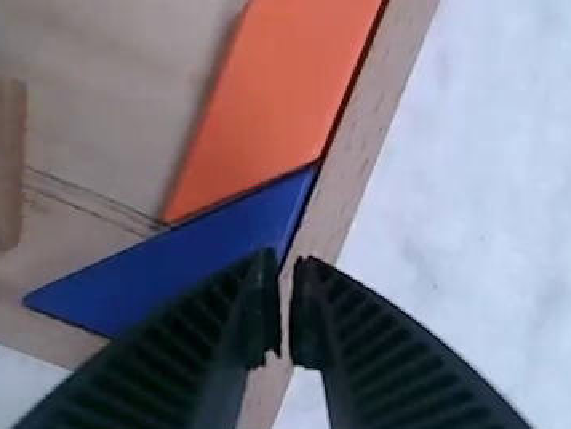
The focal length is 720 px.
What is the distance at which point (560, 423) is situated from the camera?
162 mm

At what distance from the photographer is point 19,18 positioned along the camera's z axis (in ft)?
0.506

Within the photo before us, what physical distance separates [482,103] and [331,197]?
0.129 feet

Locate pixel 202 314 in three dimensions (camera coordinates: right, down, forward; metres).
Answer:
(-0.013, 0.015, 0.111)

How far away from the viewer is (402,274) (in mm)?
159

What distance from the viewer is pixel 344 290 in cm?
11.9

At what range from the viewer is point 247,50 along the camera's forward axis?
14.4 centimetres

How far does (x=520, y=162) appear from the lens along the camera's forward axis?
15.5 centimetres

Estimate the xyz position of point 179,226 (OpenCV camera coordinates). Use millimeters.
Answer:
(-22, 2, 152)

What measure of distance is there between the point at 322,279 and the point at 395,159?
45mm

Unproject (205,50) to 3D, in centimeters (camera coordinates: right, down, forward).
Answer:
(-1.7, -3.5, 15.4)

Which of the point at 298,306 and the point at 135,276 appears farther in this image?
the point at 135,276

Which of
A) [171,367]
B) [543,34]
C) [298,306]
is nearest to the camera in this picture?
[171,367]

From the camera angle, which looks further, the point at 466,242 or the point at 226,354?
the point at 466,242

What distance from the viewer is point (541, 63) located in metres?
0.152

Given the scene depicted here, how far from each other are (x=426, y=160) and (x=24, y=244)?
0.089 m

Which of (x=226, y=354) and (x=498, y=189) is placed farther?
(x=498, y=189)

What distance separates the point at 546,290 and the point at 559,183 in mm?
24

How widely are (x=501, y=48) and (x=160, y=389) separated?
0.103 m

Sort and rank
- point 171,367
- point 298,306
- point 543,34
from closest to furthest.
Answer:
1. point 171,367
2. point 298,306
3. point 543,34

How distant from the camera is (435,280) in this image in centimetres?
15.9

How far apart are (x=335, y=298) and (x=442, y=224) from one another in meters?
0.049

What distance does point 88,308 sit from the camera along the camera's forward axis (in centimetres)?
15.6
